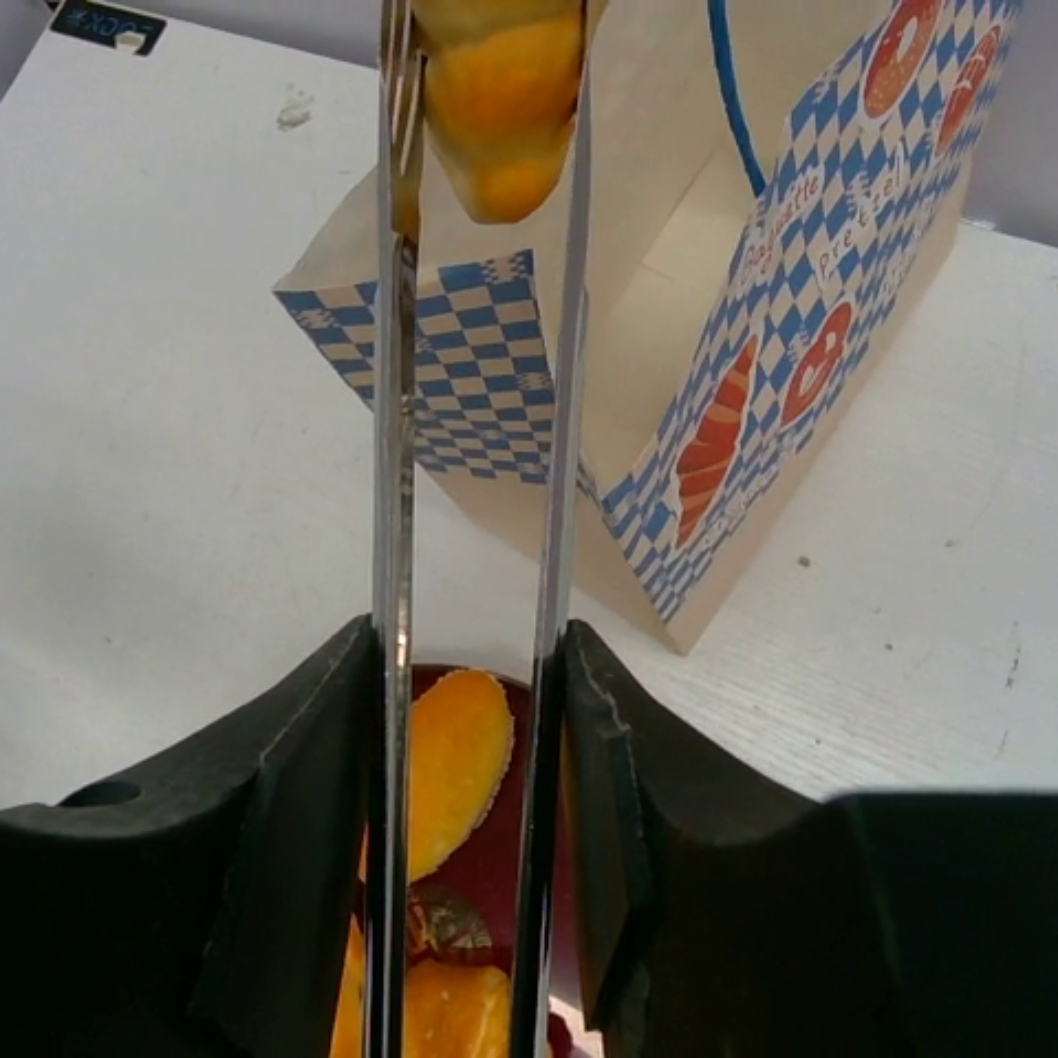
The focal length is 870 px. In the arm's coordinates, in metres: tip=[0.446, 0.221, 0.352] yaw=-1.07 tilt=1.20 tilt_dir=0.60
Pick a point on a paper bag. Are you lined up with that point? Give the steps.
Paper bag: pixel (772, 331)
Going straight down, the gripper lands at: (643, 756)
Gap right in the image ≈ 0.065 m
Gap up in the image ≈ 0.119 m
Image right, in the arm's axes = (cos(yaw), sin(yaw)) = (cos(-1.07), sin(-1.07)) = (0.480, -0.877)
Image up, in the arm's axes = (-sin(yaw), cos(yaw)) = (0.877, 0.480)
Move = gap right × image right + gap up × image up = 0.065 × (0.480, -0.877) + 0.119 × (0.877, 0.480) = (0.136, 0.000) m
Target = tip + move = (0.446, 0.221) + (0.136, 0.000) = (0.582, 0.221) m
Distance to move = √(0.136² + 0.000²) = 0.136 m
Lined up (within 0.02 m)? 0.136 ≥ 0.02, so no
